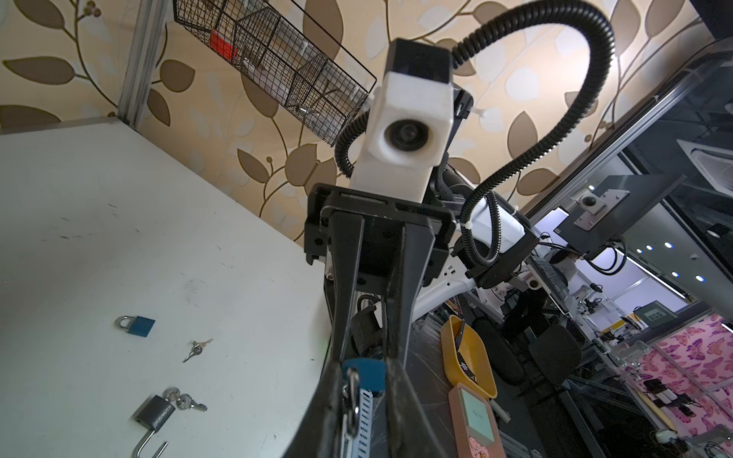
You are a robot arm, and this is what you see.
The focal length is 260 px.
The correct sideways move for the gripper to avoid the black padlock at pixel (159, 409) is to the right.
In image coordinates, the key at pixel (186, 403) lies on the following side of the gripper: left.
